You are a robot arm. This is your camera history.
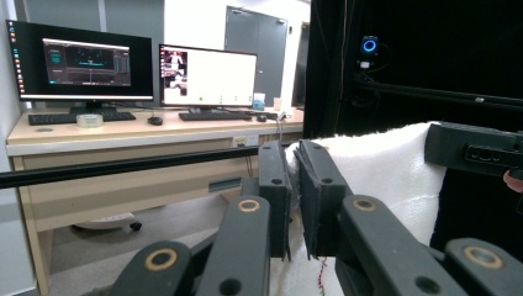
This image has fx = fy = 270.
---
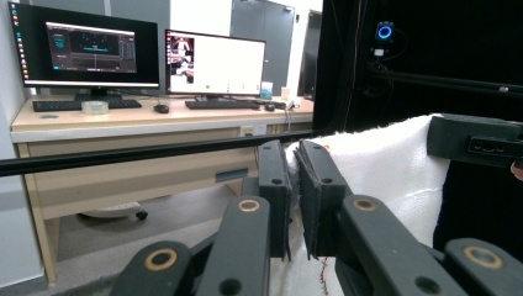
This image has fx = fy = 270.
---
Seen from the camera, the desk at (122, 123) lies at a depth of 112.7 centimetres.
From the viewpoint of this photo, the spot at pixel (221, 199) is 200.1 centimetres away.
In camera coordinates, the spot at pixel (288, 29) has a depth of 461.7 centimetres.
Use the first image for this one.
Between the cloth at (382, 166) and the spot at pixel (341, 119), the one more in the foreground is the cloth at (382, 166).
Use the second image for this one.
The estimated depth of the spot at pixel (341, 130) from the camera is 140.0 centimetres.
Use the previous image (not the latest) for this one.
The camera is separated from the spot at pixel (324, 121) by 145.2 centimetres.
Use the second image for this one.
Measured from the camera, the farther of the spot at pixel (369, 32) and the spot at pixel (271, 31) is the spot at pixel (271, 31).
